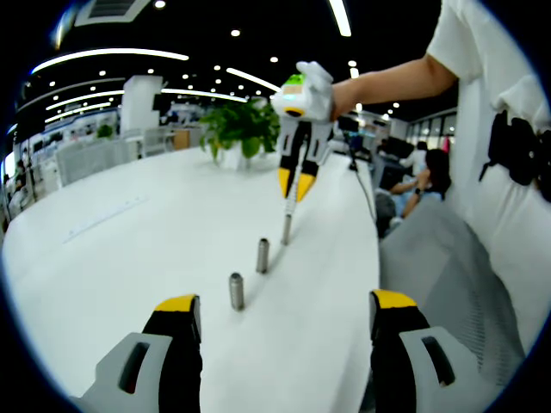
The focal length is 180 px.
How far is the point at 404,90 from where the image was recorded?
208 mm

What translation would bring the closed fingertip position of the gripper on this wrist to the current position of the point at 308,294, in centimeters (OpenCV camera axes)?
(3.4, 5.8, 11.8)

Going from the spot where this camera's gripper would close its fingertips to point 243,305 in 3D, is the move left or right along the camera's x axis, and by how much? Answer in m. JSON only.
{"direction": "left", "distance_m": 0.051}

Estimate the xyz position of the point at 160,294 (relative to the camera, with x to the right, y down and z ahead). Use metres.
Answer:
(-0.161, 0.112, 0.186)

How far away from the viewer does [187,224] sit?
0.344m

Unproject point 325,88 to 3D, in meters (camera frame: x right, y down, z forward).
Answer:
(0.052, -0.146, 0.177)

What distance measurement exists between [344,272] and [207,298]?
0.216m

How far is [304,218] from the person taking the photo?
432 mm

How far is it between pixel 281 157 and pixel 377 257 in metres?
0.265

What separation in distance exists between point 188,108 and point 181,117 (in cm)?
37.4

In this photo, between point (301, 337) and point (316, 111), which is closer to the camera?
point (301, 337)

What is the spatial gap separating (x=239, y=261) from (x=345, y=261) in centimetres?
18.4

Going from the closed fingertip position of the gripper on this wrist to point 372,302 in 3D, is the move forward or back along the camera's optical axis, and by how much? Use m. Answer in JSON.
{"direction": "back", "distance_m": 0.021}

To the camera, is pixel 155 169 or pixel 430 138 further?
pixel 430 138

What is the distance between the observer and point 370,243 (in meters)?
0.370

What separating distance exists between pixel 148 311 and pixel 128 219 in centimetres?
26.3

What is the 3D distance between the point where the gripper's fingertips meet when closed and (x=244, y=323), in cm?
10.8

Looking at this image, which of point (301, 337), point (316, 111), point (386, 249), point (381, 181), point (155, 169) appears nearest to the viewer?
point (301, 337)

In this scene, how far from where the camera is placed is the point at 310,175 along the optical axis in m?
0.268

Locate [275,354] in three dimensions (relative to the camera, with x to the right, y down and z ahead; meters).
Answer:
(-0.006, 0.153, 0.150)

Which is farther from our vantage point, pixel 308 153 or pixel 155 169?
pixel 155 169

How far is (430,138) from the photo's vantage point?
3.465 meters

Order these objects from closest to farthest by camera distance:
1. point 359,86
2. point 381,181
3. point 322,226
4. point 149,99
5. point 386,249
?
point 359,86 < point 386,249 < point 322,226 < point 381,181 < point 149,99

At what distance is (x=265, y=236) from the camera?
0.350 meters

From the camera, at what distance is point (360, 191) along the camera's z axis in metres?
0.702

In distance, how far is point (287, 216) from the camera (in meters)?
0.310

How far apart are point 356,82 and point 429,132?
5553 millimetres
